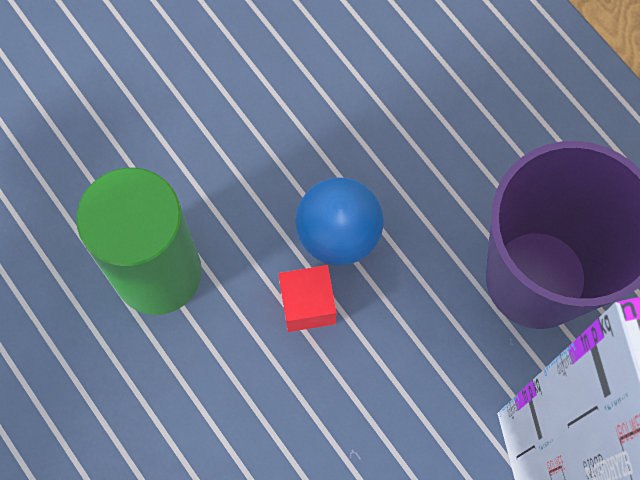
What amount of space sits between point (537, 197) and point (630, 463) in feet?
0.60

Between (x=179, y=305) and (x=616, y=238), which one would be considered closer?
(x=616, y=238)

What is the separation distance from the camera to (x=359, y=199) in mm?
474

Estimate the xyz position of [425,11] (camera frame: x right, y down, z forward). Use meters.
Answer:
(0.053, -0.115, 0.544)

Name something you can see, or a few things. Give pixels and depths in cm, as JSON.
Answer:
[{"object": "cube", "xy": [307, 298], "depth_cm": 47.6}, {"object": "ball", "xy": [339, 221], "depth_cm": 47.0}]

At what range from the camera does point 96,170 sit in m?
0.52

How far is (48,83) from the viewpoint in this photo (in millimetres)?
532

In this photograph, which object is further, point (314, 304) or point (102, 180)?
point (314, 304)

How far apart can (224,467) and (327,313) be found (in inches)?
3.21

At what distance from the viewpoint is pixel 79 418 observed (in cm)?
48.3

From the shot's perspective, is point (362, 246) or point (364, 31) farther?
point (364, 31)

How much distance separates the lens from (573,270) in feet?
1.64

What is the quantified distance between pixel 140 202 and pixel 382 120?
149 mm

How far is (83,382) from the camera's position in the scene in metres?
0.49

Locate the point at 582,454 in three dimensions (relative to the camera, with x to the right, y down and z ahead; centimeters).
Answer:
(8.6, 7.0, 35.5)

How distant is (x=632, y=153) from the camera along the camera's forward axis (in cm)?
52.1

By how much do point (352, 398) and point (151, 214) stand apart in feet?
0.42

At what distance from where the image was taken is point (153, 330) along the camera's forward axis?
1.623 ft
